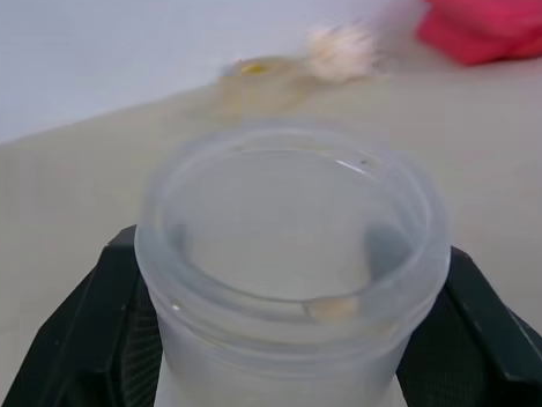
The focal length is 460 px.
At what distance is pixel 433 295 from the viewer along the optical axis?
0.067 metres

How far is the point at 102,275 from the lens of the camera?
0.217ft

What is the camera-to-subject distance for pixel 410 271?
2.63 inches

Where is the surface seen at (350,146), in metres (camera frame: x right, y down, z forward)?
(0.013, -0.010, 0.079)

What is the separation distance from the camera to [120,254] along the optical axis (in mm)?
70

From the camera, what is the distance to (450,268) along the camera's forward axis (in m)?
0.073

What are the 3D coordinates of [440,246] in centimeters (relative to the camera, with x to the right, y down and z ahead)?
(2.6, 0.7, 7.1)

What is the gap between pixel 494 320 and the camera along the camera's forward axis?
0.214 feet

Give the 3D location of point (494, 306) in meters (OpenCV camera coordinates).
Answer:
(0.032, 0.015, 0.068)

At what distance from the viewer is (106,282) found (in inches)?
2.56

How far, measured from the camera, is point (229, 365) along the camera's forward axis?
63 millimetres

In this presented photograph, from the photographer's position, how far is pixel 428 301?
66 millimetres
